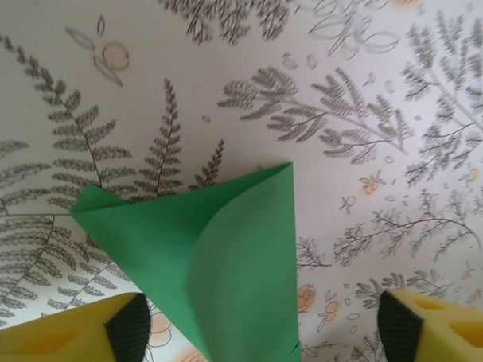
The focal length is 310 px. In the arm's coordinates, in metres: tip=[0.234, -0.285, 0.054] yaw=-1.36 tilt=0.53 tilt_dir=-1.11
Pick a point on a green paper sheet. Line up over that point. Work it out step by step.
Green paper sheet: pixel (209, 252)
Going straight down, the gripper lands at: (222, 259)
Error right in the image ≈ -0.005 m
Error up in the image ≈ 0.004 m
Image right, in the arm's axes = (cos(yaw), sin(yaw)) = (cos(-1.36), sin(-1.36)) = (0.209, -0.978)
Image up, in the arm's axes = (-sin(yaw), cos(yaw)) = (0.978, 0.209)
Move = error right × image right + error up × image up = -0.005 × (0.209, -0.978) + 0.004 × (0.978, 0.209) = (0.003, 0.006) m
New position = tip + move = (0.234, -0.285) + (0.003, 0.006) = (0.237, -0.279) m
Distance to move = √(0.003² + 0.006²) = 0.007 m
Lined up before the move (within 0.02 m)? 0.007 < 0.02, so yes
